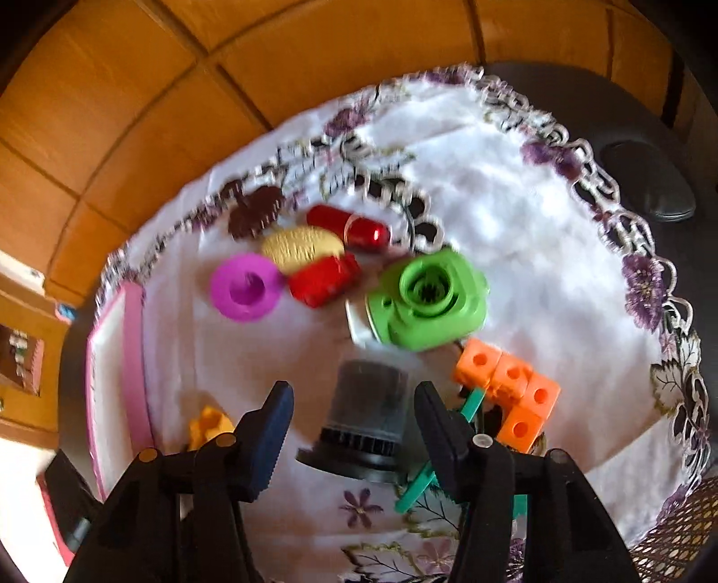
Q1. When pixel columns are numbered from the right, which object has the smaller column index, the red cylinder seen at (362, 233) or the orange holed block seen at (475, 369)? Answer in JSON.
A1. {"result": "the orange holed block"}

Q2. Ignoring the half of the frame that the orange holed block seen at (475, 369) is missing from, which half remains to look at, right or left? Answer in JSON.
A2. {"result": "right"}

Q3. If they were matching objects, which would take up more pixels in this wrist-camera shot, the orange holed block seen at (475, 369) or the red cylinder seen at (362, 233)? Answer in JSON.
A3. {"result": "the orange holed block"}

Q4. If paint floods the photo upward from the bottom, does the red cylinder seen at (362, 233) stay clear of it longer than the orange holed block seen at (475, 369)? Answer in JSON.
A4. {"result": "yes"}

Q5. With a close-up lens at one fixed working distance, which of the green plug-shaped toy or the orange holed block seen at (475, 369) would take more scanning to image completely? Answer in JSON.
A5. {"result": "the green plug-shaped toy"}

